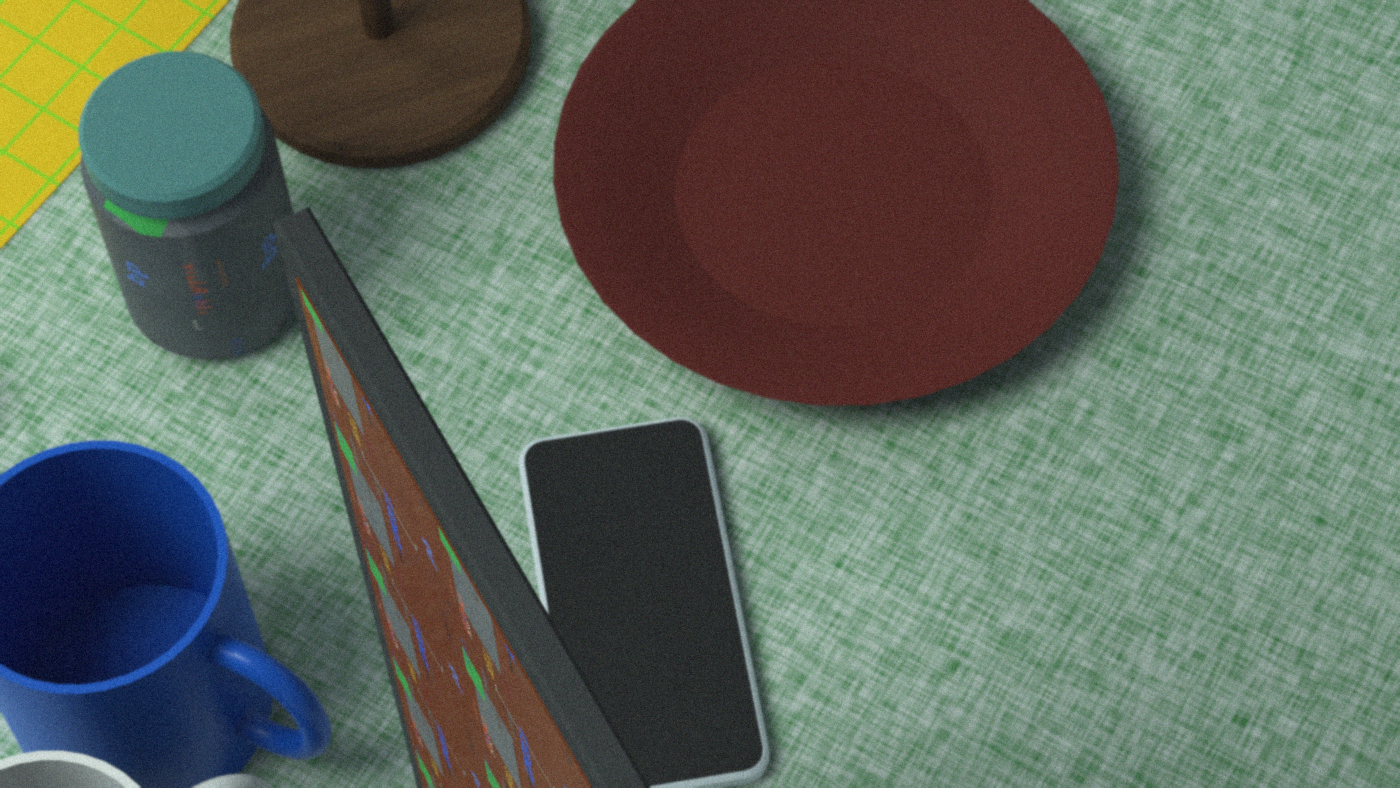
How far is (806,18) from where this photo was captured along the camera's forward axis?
3.776ft

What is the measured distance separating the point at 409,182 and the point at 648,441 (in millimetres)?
149

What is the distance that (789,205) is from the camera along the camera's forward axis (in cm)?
111.6

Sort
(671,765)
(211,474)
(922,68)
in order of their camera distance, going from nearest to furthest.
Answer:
(671,765) < (211,474) < (922,68)

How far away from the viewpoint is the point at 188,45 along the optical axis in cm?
116.1

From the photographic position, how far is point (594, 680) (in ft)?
3.338

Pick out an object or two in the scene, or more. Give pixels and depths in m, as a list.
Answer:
- jar (189, 202): 1.001 m
- phone (648, 595): 1.033 m

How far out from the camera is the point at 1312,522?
3.453ft

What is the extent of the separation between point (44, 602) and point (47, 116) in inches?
8.67

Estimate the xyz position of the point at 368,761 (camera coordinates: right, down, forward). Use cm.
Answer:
(-11.3, 12.5, 101.3)

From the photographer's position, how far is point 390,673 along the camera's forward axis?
0.788 metres

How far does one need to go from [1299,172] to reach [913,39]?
0.155 m

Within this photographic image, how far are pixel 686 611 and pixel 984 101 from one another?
0.242 metres

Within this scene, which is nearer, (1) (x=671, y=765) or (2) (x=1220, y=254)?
(1) (x=671, y=765)

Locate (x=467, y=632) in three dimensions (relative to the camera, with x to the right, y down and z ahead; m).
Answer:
(-0.047, 0.049, 0.607)

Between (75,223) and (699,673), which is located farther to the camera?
(75,223)

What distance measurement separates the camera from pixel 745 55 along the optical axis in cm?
114.6

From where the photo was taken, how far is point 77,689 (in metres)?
0.913
